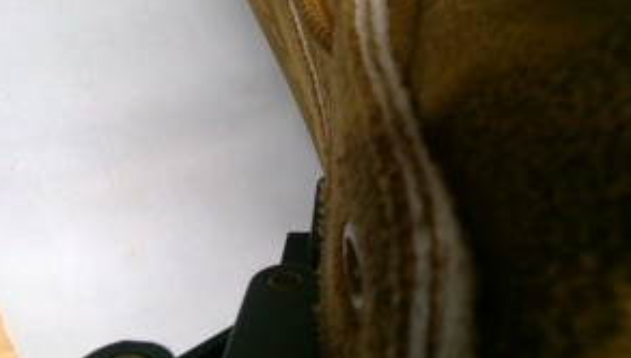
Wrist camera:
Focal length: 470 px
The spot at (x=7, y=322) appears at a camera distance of 193 millimetres.
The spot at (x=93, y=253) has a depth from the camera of 187 millimetres.
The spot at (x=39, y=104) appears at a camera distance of 177 millimetres.
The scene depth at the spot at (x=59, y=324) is 192 millimetres.
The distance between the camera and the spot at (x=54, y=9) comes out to 172 millimetres.
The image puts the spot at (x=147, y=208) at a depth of 184 millimetres.
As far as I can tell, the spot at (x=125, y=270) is 188 millimetres from the camera.
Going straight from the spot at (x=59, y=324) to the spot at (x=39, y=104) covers 87 millimetres.
